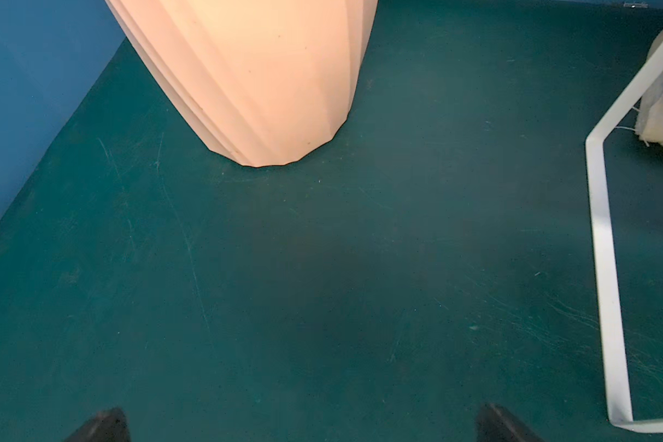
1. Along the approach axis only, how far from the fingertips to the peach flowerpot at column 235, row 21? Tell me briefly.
The peach flowerpot at column 235, row 21 is 5.1 inches ahead.
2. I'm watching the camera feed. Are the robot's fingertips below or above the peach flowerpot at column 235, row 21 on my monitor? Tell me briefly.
In the photo, the robot's fingertips are below the peach flowerpot at column 235, row 21.
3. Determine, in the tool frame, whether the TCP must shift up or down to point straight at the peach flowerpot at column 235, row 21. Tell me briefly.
It's up in the gripper's frame.
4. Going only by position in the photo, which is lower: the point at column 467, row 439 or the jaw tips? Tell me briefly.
In the photo, the point at column 467, row 439 appears lower than the jaw tips.
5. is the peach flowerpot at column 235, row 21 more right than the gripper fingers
no
